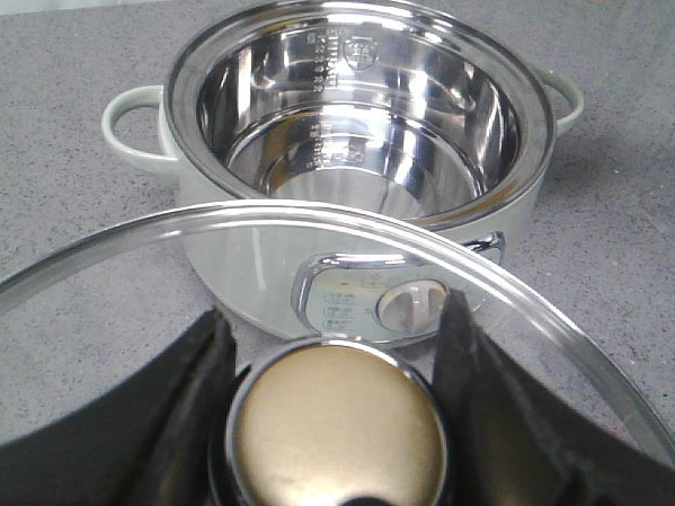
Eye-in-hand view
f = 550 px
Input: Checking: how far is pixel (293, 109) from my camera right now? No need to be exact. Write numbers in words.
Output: Forty-three centimetres
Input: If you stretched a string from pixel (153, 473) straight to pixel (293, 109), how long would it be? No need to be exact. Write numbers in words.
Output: Thirty-eight centimetres
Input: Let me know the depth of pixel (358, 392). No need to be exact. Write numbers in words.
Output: Ten centimetres
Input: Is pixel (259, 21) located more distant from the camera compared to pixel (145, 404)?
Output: Yes
